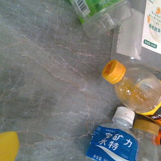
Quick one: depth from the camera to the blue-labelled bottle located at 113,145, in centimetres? About 17.8 cm.
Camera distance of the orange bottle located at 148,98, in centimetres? About 19.5 cm.
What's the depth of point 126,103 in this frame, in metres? About 0.209 m.
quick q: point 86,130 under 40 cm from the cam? Yes.
